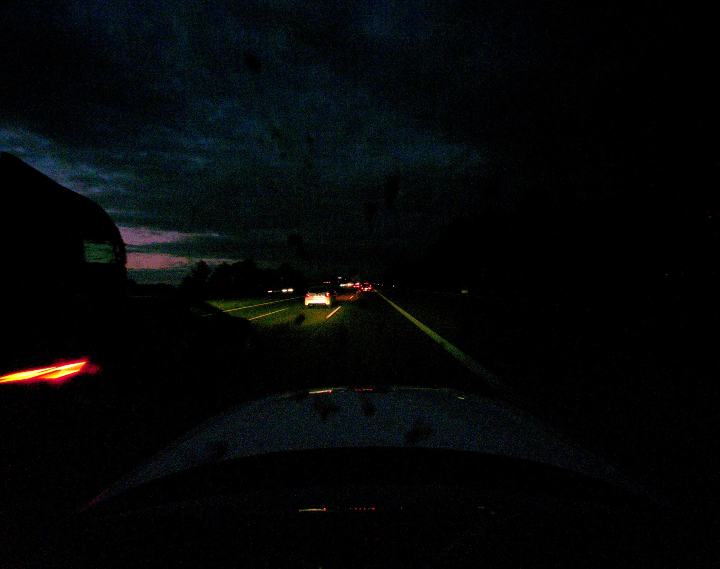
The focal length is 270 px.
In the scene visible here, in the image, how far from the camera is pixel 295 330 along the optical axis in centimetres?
927

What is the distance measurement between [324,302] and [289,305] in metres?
5.86

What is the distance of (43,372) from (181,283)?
57.3m

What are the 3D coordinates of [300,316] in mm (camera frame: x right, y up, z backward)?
(-3176, -1659, -13297)

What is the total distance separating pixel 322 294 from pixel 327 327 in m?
6.92

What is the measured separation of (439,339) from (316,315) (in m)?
7.75

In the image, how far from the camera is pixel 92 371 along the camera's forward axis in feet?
7.73

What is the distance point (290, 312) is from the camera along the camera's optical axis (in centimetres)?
1572

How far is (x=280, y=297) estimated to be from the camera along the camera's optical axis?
3028 cm

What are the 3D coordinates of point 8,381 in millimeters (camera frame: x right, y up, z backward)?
(-2409, -656, -1821)

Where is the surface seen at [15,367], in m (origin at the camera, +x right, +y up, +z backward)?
(-2.54, -0.60, -1.95)

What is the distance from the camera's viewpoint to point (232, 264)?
67352mm

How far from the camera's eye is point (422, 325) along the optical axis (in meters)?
9.75

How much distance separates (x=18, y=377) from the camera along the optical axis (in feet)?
6.26

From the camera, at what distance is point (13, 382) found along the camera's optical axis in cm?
185

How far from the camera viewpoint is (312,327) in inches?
381
